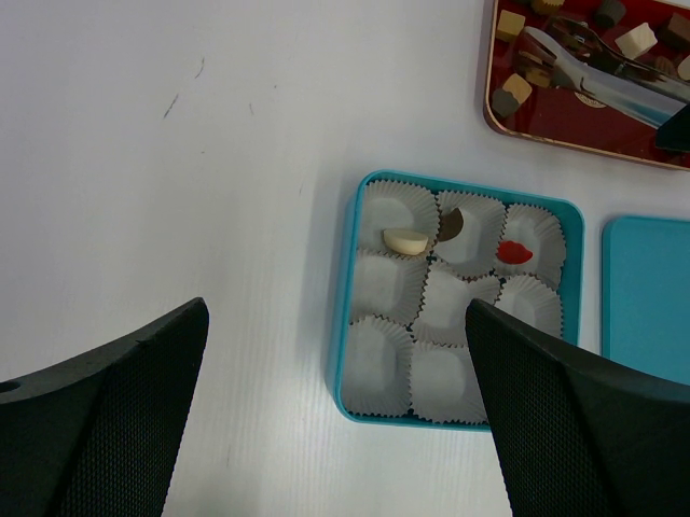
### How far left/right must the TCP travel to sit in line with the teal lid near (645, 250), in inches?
Estimate: 11.4 in to the right.

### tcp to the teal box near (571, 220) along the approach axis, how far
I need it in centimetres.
16.0 cm more.

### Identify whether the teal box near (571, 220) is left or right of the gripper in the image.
Right!

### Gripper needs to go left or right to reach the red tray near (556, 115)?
Right.

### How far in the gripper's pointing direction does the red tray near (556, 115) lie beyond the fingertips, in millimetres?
275 mm in the pointing direction.

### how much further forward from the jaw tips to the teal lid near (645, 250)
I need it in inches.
7.0 in more.

